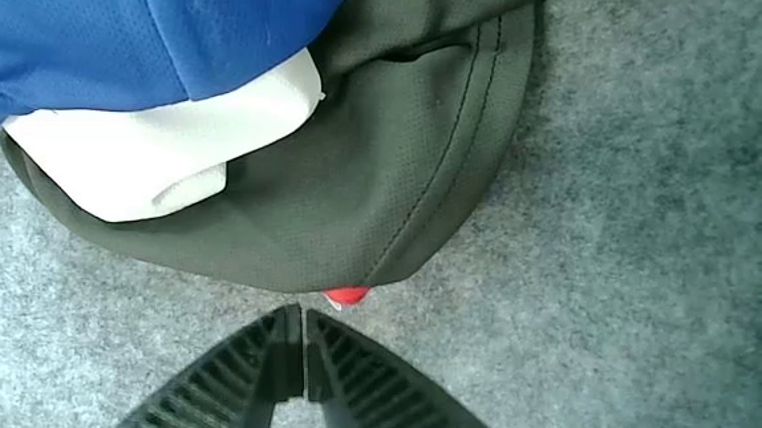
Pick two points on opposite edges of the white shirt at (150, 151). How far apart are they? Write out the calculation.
Real size ≈ 8.4 cm
Opposite edges: (47, 176), (310, 114)
Size in pixels = √((310 - 47)² + (176 - 114)²) = 270 px
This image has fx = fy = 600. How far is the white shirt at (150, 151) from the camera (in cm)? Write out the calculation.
Depth = focal length · real size / size in pixels = 600 · 8.4 / 270 = 18.7 cm
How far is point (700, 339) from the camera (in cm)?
18.9
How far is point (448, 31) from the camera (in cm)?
18.2
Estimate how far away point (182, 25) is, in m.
0.139
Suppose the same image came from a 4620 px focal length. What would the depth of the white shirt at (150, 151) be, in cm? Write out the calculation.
Depth = focal length · real size / size in pixels = 4620 · 8.4 / 270 = 143.7 cm
